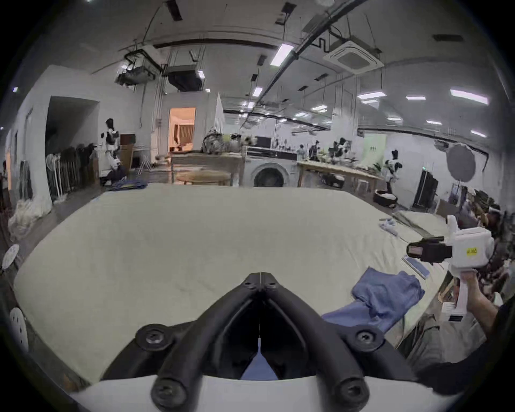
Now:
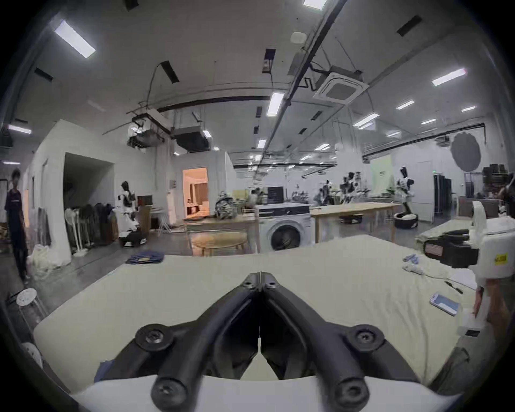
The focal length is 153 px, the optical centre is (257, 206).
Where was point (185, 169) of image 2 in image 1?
[173, 108]
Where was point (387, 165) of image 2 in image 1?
[380, 143]
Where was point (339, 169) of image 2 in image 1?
[331, 134]
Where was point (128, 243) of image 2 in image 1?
[108, 182]
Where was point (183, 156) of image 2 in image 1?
[173, 95]
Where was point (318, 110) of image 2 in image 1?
[325, 72]
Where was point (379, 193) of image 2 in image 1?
[365, 166]
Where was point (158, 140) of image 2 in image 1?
[149, 77]
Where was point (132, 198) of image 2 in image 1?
[115, 136]
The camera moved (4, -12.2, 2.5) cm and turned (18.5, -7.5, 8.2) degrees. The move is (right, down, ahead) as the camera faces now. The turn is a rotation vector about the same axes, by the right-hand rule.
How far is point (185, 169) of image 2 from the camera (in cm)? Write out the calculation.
Match in image 1: (173, 108)
Lens distortion: too large to triangulate
Depth by eye ≈ 618.6 cm
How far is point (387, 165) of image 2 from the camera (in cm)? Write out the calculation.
Match in image 1: (380, 143)
Lens distortion: too large to triangulate
Depth by eye ≈ 372.3 cm
